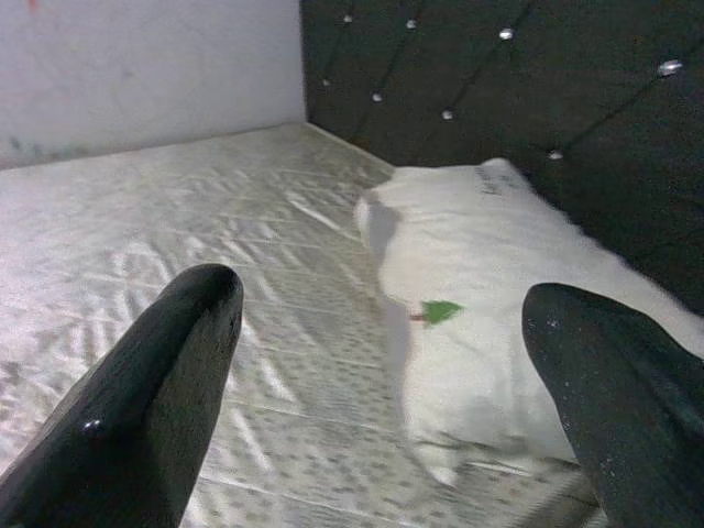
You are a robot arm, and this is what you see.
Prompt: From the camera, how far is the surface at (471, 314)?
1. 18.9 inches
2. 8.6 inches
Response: 1

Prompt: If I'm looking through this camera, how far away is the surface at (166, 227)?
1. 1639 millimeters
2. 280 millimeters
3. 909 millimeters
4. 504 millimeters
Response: 3

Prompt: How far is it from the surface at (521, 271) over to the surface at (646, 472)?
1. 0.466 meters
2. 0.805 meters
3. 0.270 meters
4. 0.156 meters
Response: 1

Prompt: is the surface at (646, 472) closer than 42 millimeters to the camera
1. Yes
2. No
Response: 2

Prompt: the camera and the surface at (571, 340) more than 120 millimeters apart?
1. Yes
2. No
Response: 2

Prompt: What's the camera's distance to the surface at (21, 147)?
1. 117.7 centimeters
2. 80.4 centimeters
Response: 1

